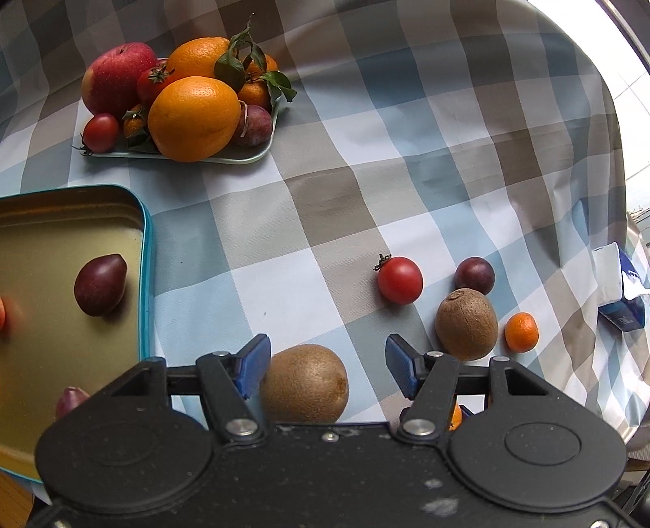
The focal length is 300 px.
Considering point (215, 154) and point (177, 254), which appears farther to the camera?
point (215, 154)

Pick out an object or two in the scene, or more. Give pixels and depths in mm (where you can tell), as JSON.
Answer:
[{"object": "checked tablecloth", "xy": [325, 228], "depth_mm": 244}, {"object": "brown fuzzy kiwi", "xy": [305, 384]}]

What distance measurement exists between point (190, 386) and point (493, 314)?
0.215m

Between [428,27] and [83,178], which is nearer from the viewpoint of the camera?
[83,178]

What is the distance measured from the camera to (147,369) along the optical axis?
82 mm

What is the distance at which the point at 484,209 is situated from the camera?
1.013 feet

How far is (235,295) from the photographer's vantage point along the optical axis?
0.204 m

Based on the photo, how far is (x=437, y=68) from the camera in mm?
277

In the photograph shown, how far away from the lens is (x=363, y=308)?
0.231 m

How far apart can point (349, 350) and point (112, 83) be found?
29.0cm

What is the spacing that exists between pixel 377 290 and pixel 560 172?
1.001ft

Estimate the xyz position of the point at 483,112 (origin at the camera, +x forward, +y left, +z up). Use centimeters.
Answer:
(29.8, -18.2, 18.7)

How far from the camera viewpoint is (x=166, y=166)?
0.724ft

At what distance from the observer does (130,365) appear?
0.164 metres

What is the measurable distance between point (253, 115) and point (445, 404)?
24.0 cm

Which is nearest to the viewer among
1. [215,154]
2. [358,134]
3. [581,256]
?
[215,154]

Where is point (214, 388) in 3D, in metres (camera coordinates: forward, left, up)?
(0.076, 0.033, -0.034)

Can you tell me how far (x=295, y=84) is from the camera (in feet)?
0.950
